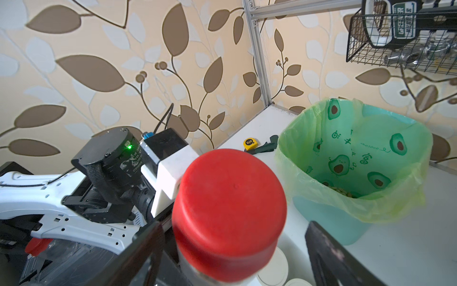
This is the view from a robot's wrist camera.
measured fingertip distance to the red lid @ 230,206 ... 0.8 inches
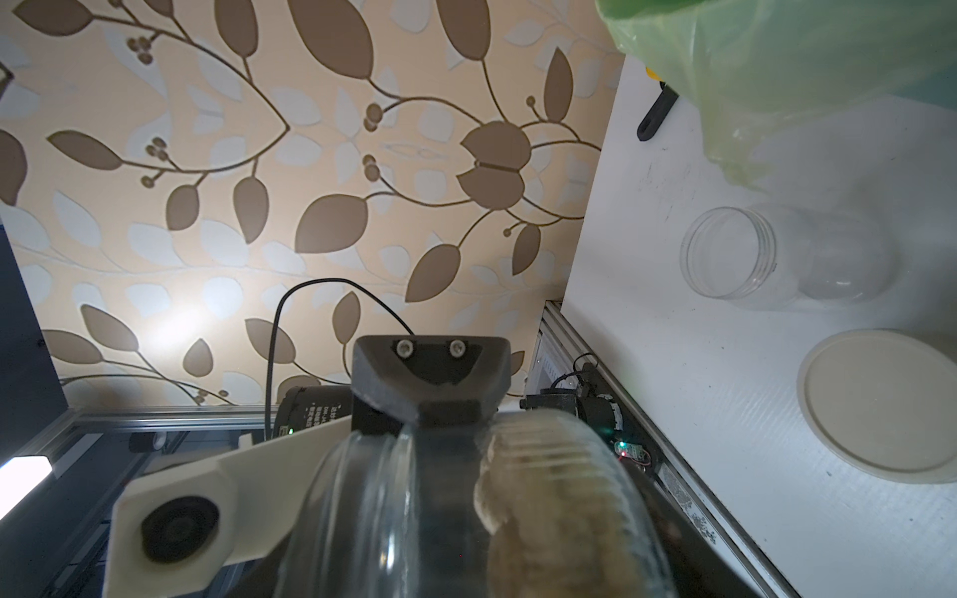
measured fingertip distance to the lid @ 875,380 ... 9.8 inches
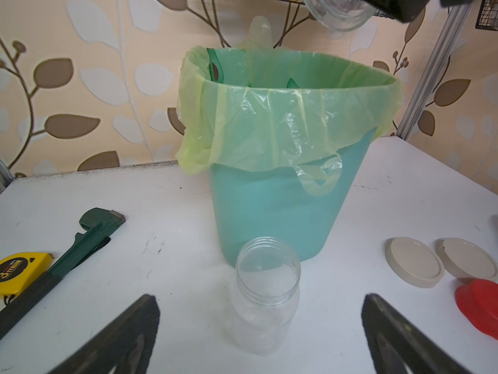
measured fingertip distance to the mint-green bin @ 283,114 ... 4.7 inches
